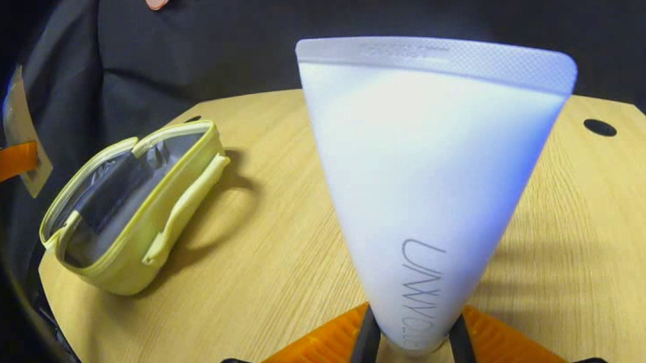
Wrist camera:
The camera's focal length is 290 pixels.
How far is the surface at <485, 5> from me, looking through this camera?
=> 11.7 inches
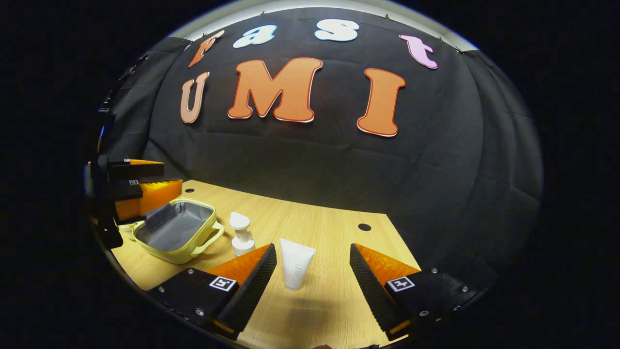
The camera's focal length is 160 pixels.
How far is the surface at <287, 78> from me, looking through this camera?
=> 17.8 inches
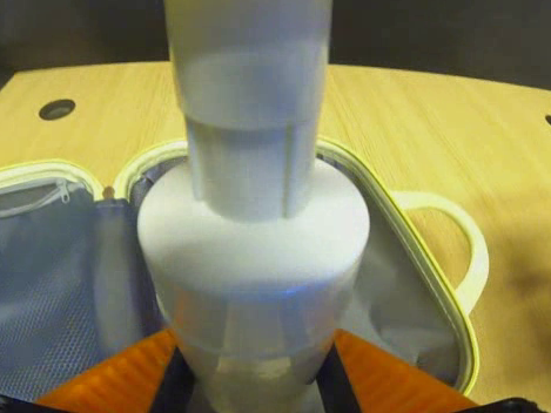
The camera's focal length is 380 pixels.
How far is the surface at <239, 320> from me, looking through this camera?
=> 3.0 inches
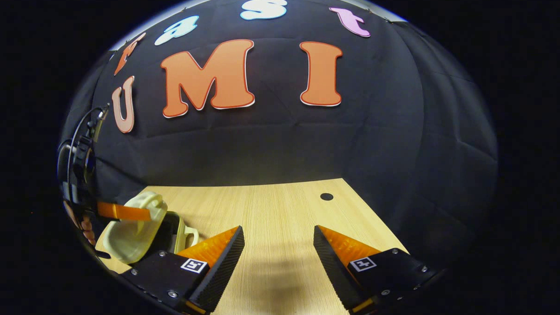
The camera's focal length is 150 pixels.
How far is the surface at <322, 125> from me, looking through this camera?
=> 20.9 inches
